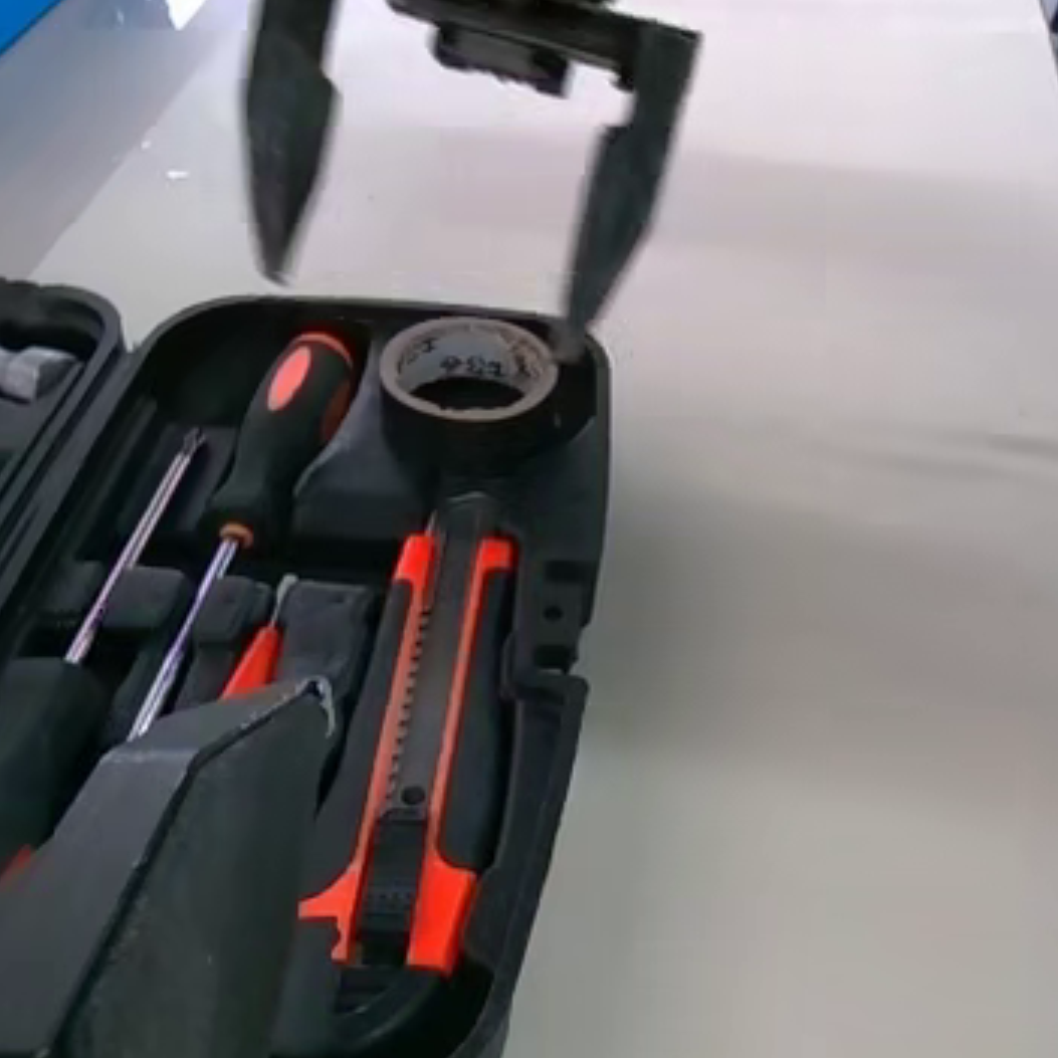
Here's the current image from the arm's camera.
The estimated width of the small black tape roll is 4.7 centimeters.
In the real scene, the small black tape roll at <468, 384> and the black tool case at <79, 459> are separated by 10.8 centimeters, point to point.
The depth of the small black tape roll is 34.6 centimeters.
